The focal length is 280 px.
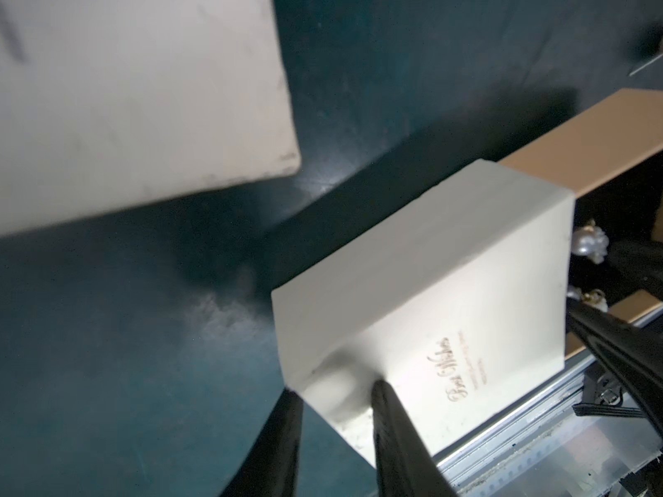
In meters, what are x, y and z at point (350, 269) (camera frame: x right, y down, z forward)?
(0.007, 0.007, 0.097)

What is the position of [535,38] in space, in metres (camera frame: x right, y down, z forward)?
(0.072, -0.069, 0.095)

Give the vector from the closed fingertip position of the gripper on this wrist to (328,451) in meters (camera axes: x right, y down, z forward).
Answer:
(-0.005, 0.065, 0.073)

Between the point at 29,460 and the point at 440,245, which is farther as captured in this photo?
the point at 29,460

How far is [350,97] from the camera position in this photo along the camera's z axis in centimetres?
8.6

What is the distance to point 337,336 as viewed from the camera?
0.081m

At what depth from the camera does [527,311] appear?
0.098 meters

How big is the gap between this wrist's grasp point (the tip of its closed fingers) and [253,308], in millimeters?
46

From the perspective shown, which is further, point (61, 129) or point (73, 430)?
point (73, 430)

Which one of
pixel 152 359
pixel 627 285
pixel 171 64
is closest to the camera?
pixel 171 64

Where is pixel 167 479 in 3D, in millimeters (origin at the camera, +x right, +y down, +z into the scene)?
(-79, 105, 138)

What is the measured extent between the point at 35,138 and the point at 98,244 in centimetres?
2.9

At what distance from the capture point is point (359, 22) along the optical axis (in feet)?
0.255

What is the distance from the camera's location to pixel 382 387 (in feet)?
0.291

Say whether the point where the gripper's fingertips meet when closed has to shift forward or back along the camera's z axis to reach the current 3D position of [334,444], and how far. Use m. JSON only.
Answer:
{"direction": "forward", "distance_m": 0.071}

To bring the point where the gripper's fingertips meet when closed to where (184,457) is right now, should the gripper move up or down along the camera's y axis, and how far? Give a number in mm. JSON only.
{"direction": "down", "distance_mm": 44}

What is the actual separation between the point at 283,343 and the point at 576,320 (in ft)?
0.401

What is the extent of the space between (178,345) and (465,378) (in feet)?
0.360

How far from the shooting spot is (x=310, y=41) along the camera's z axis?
0.247ft

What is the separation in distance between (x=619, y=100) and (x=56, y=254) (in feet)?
0.667

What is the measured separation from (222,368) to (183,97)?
0.319 ft

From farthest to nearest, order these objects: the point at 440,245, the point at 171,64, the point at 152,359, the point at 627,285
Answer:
the point at 627,285, the point at 152,359, the point at 440,245, the point at 171,64

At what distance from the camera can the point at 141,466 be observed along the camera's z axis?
130mm

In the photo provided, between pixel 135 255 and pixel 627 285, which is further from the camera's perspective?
pixel 627 285

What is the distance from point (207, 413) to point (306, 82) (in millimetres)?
133

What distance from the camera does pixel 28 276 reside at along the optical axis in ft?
0.269

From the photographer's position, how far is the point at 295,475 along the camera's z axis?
83mm
